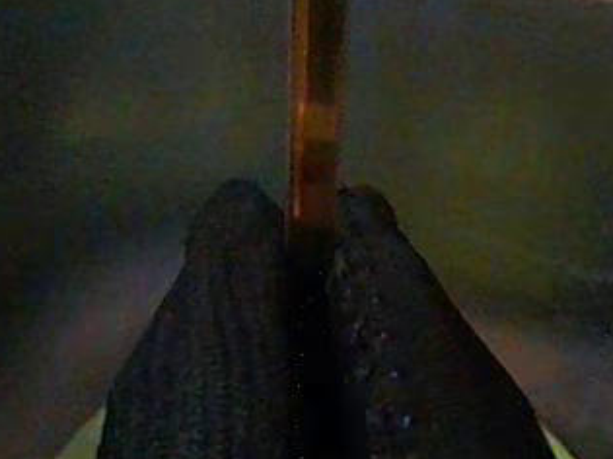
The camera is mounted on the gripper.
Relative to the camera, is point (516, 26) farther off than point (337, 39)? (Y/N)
Y

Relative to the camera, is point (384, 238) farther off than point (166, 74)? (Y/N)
N

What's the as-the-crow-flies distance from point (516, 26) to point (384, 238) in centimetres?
That's roughly 21.6cm.

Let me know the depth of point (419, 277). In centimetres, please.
Close to 7.8cm.

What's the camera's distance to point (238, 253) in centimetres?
Looks like 7.8cm.

